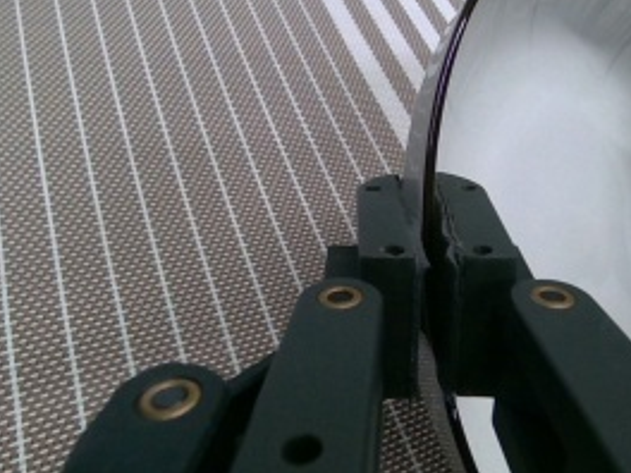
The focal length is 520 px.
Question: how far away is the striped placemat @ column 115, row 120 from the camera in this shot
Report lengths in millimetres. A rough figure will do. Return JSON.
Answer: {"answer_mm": 186}

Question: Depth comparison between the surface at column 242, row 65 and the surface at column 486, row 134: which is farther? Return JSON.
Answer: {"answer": "surface at column 242, row 65"}

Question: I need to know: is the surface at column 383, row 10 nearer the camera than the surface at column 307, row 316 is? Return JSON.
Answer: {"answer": false}

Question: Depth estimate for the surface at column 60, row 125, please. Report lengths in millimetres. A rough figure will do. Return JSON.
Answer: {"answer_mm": 180}

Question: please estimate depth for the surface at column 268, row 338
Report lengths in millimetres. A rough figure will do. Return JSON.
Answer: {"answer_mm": 155}

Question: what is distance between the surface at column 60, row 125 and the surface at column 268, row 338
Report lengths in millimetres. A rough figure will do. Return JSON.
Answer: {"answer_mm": 99}

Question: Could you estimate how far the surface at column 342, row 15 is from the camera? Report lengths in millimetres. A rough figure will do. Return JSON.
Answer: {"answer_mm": 250}

